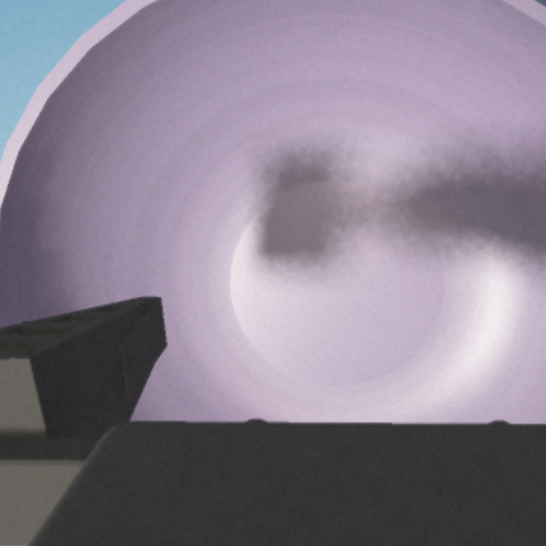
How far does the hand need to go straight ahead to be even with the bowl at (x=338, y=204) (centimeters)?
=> 4.5 cm
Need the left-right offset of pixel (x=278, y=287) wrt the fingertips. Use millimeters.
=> 26 mm to the left
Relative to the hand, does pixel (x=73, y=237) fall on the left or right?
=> Left
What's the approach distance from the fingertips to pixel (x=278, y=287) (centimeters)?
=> 4.3 cm
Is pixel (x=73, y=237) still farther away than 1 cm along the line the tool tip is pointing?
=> Yes
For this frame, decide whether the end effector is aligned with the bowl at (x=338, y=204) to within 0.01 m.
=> No
